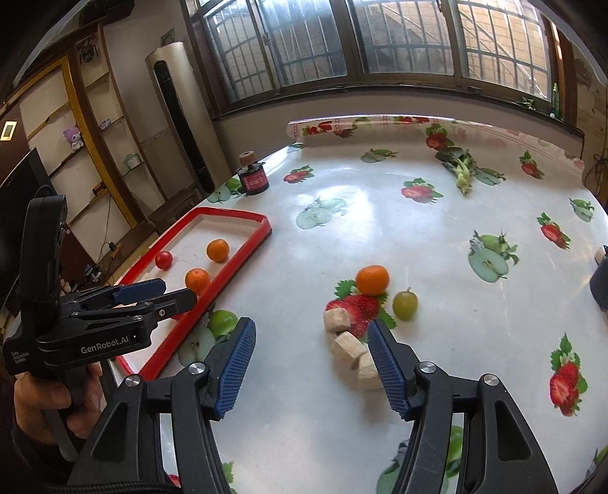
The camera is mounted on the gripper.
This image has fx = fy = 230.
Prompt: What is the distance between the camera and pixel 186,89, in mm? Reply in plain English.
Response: That's 1294 millimetres.

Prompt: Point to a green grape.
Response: 405,305

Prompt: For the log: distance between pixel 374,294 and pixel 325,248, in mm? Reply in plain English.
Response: I get 105 millimetres.

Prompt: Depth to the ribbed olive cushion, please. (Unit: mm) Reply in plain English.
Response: The camera can't see the ribbed olive cushion from here.

